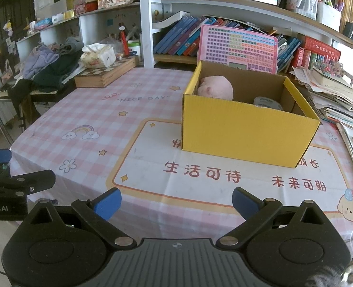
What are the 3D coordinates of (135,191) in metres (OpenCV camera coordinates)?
(-0.065, 0.076, 0.272)

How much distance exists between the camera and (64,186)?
0.991 ft

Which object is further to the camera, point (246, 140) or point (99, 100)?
point (99, 100)

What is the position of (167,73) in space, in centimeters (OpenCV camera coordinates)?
(-3.4, -27.4, 66.3)

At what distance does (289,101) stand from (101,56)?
627 mm

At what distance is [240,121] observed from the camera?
0.874 ft

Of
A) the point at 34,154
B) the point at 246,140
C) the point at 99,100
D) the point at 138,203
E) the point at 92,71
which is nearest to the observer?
the point at 138,203

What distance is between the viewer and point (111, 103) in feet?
1.59

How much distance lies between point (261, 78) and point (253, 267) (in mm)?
458

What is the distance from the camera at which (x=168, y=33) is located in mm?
685

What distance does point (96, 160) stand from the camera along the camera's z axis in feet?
1.05

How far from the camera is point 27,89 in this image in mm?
581

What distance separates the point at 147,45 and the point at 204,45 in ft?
0.77

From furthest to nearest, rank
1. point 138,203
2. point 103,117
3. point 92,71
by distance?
point 92,71 > point 103,117 > point 138,203

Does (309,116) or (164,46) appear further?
(164,46)

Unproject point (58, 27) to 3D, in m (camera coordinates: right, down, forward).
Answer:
(-0.830, -0.830, 0.861)

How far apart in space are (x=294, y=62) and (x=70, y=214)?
0.86 m

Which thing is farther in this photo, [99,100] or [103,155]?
[99,100]

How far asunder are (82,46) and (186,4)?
22.00 inches

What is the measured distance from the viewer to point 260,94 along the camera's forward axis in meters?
0.43

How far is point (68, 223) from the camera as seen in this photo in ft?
0.24

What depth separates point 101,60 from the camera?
57.7 cm

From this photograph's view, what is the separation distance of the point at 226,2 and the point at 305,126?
2.081ft
